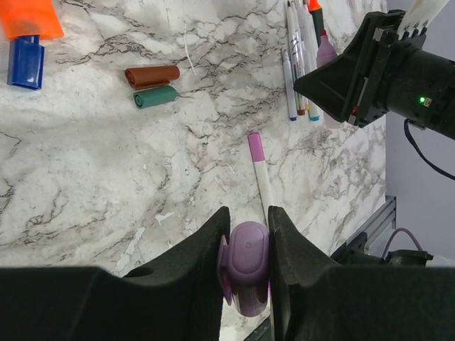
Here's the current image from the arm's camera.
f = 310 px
Which side is the lilac cap at column 257, row 154 on compared to the blue cap at column 27, row 52 in the image, right or left? Answer: Right
Up or down in the image: which way must the lilac cap at column 257, row 154 move to reach the orange cap at column 27, row 15? Answer: Up
With respect to the green cap at column 157, row 96, what is the relative position of the orange cap at column 27, row 15 along the camera's left/right, up/down and forward/back axes? I need it in inches. A rough figure will do. Answer: Left: 2 inches, up: 1 inch, back: 3 inches
If someone slid the lilac cap at column 257, row 154 over to the blue cap at column 27, row 52, would it travel up or down in the frame? Answer: Up
Does the lilac cap at column 257, row 154 have to move farther from or closer to the camera to get to the blue cap at column 27, row 52? Answer: Closer
